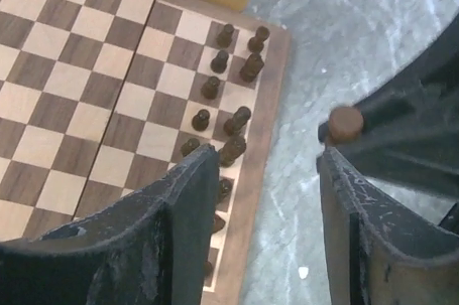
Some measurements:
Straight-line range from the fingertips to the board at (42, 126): 28.2 centimeters.
